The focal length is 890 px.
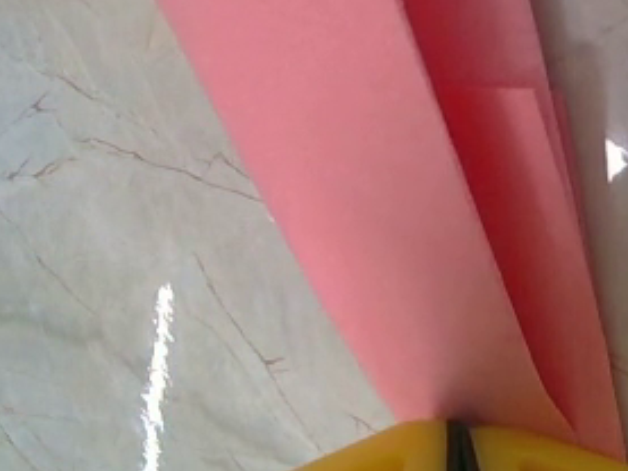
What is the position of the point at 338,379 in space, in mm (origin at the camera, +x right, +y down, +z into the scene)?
(3, 16, 107)

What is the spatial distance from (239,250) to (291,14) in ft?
0.116

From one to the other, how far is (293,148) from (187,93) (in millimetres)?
19

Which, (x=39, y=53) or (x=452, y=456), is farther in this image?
(x=39, y=53)

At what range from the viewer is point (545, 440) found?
0.274ft

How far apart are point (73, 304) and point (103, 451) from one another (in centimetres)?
3.0

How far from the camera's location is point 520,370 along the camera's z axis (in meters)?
0.082

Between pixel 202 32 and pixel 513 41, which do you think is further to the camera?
pixel 202 32

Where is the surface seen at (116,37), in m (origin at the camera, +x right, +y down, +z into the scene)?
(-0.024, -0.024, 0.111)

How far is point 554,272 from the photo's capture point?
0.247 feet

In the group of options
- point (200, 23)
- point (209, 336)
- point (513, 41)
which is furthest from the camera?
point (209, 336)

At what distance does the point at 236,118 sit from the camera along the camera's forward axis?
3.90 inches

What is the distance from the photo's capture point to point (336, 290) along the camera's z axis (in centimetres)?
9.8

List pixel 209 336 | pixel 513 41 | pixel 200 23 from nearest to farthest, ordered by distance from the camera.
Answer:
pixel 513 41 < pixel 200 23 < pixel 209 336

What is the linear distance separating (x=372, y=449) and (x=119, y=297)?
6.2 cm

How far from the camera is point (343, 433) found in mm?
110

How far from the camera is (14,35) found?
12.8 cm

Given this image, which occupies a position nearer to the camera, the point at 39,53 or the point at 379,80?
the point at 379,80

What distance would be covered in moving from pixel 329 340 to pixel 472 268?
0.029 m

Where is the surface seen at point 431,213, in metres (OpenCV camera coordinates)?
(0.011, -0.002, 0.081)

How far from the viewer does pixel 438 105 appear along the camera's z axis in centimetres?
7.6

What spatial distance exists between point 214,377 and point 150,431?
2.5 cm

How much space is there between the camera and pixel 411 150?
0.261ft
